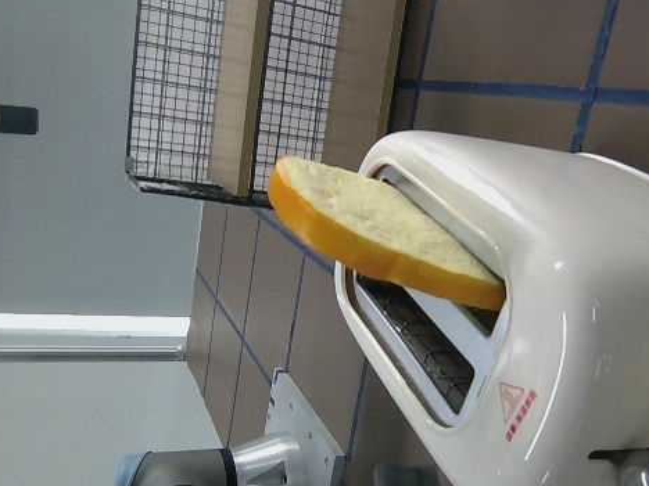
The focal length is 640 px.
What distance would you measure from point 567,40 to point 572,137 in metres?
0.072

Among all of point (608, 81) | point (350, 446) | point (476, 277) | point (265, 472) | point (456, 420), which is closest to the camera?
point (476, 277)

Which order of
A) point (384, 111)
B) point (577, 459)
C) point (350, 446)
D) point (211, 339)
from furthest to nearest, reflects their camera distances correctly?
point (211, 339), point (350, 446), point (384, 111), point (577, 459)

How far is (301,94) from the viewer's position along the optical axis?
32.78 inches

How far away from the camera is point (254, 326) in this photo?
114.8cm

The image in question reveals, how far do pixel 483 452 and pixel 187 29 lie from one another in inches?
25.33

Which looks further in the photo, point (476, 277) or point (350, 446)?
point (350, 446)

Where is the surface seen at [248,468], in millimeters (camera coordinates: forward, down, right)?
(819, 291, -97)

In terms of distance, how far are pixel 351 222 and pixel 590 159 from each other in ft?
0.649

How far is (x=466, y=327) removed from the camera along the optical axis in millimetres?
278

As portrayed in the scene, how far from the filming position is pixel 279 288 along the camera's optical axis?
1.035m

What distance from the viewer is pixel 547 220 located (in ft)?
0.808

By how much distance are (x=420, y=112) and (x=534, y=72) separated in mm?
169

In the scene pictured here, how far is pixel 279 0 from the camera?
2.620ft

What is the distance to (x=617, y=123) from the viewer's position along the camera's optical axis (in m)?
0.408

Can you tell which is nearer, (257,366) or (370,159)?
(370,159)

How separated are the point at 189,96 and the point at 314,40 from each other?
174 millimetres

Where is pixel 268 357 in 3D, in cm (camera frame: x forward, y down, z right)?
(106.9, 19.2, -9.3)

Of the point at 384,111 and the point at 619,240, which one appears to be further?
the point at 384,111

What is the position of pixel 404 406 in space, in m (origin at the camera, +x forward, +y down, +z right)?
(0.317, 0.082, 0.040)

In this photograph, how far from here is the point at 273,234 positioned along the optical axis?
107.4 centimetres

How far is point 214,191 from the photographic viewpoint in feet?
2.294

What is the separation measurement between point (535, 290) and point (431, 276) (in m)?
0.041
